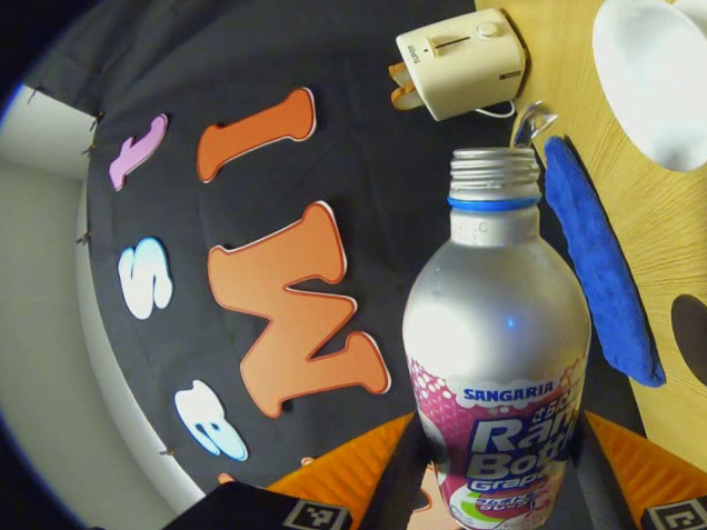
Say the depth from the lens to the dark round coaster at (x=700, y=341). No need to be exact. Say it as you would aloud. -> one hundred sixty-eight millimetres
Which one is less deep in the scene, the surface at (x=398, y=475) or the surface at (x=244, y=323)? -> the surface at (x=398, y=475)
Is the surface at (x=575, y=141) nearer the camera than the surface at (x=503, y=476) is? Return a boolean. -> false
